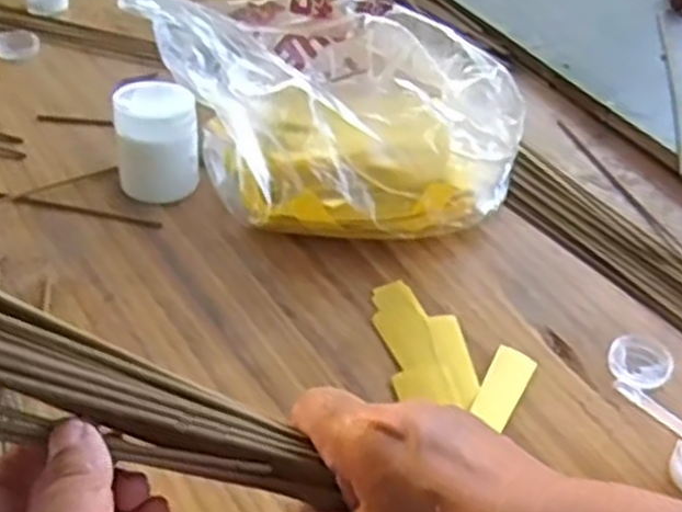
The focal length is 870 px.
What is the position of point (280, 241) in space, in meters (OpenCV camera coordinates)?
(-0.041, -0.009, 0.587)

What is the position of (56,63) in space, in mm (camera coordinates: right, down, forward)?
(-242, -164, 755)

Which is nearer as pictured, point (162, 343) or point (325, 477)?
point (325, 477)

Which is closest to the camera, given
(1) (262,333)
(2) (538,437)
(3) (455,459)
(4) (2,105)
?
(3) (455,459)

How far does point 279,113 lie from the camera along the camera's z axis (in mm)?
661

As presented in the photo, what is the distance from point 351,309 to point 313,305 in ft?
0.08

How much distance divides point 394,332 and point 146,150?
213 mm

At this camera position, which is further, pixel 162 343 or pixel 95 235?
pixel 95 235

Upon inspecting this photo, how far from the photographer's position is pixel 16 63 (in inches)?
29.43

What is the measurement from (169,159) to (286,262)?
0.11 metres

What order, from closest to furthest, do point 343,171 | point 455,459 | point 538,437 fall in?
point 455,459 → point 538,437 → point 343,171

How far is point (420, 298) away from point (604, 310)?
0.12 m

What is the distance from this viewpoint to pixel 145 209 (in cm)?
60.6

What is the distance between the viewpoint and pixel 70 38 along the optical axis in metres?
0.80

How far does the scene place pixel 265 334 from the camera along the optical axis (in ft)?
1.71

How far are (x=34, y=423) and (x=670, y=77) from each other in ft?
2.17

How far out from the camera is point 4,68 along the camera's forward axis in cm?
74.1

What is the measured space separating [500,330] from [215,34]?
0.881 feet

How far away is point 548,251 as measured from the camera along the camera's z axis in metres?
0.60

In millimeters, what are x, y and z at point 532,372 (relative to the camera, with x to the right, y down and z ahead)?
(113, 69, 509)

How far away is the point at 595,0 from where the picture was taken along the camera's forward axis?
89.8 centimetres

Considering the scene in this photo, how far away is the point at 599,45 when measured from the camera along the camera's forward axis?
0.81m

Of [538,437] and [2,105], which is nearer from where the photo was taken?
[538,437]
